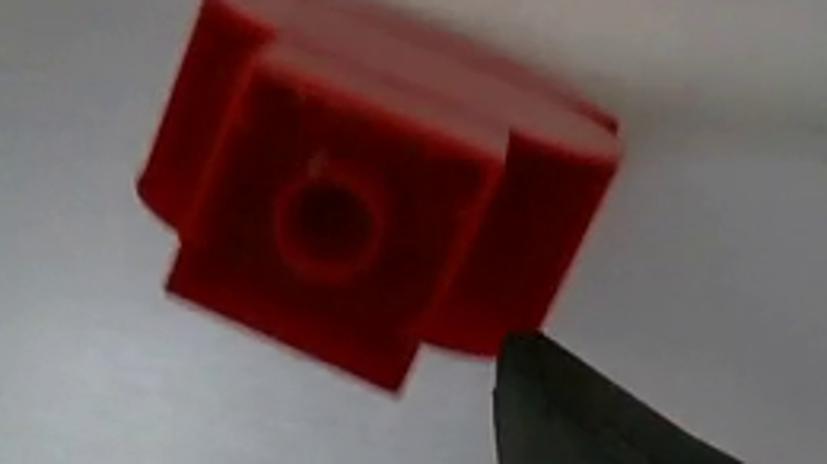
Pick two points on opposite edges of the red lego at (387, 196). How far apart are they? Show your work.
True size ≈ 6.1 cm
Edges: (170, 97), (564, 276)
Size in pixels = √((564 − 170)² + (276 − 97)²) = 433 px
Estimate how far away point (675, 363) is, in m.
0.218
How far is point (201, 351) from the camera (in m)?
0.240
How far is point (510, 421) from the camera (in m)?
0.140
